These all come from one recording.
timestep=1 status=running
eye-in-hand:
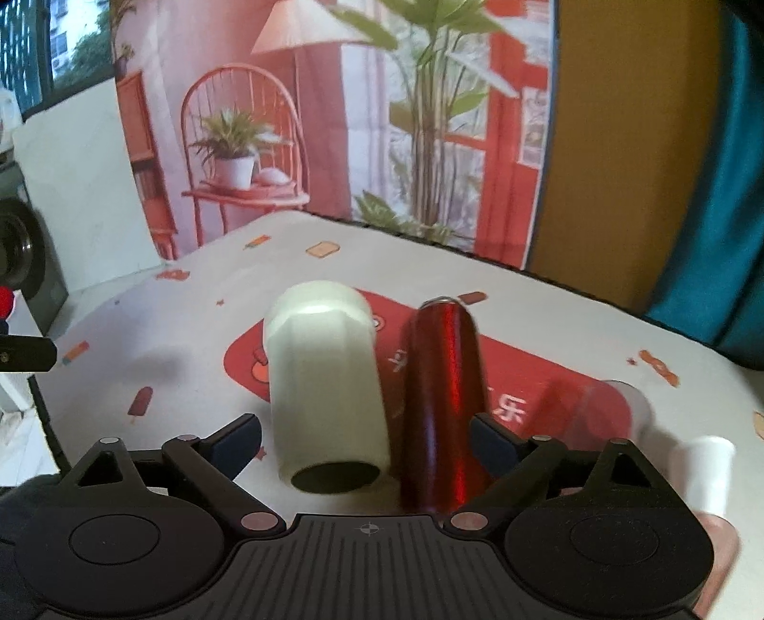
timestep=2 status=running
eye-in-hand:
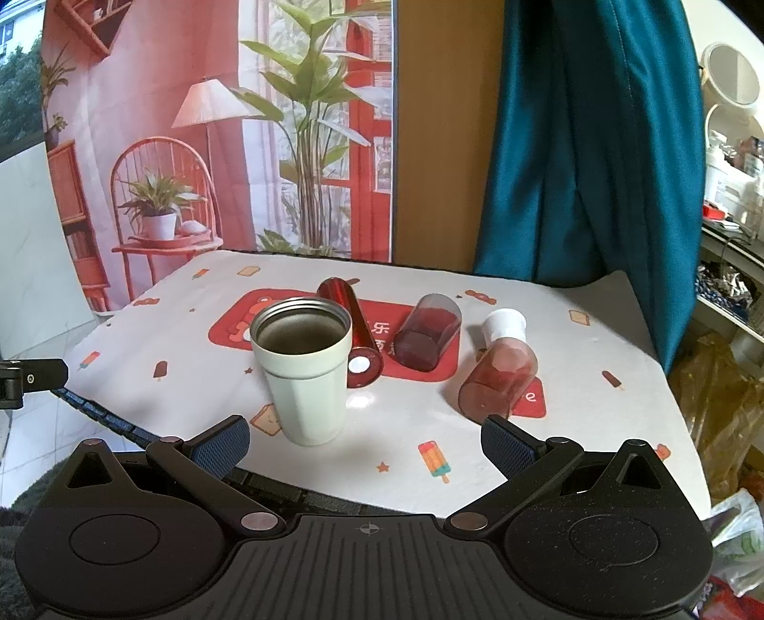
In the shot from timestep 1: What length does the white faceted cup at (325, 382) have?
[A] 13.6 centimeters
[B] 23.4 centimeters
A
